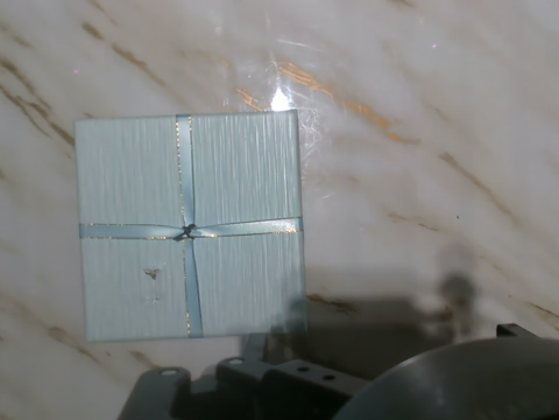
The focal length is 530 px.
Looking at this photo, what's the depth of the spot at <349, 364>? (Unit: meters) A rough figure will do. 0.43
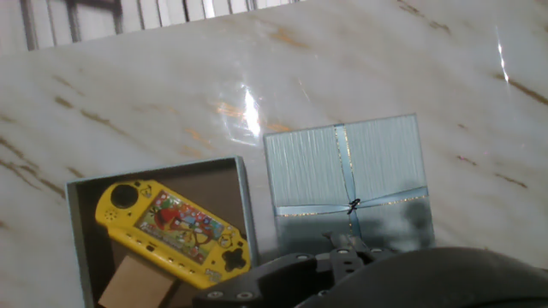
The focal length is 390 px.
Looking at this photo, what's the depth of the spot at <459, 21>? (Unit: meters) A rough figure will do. 0.42
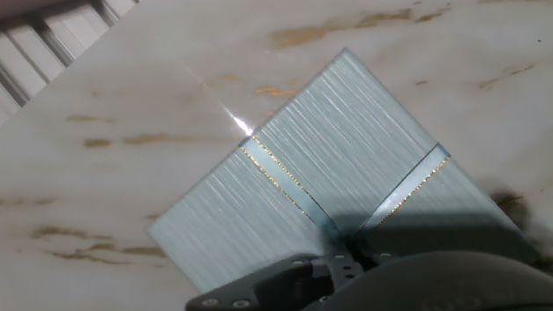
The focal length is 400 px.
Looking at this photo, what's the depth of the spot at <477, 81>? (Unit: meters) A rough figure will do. 0.29
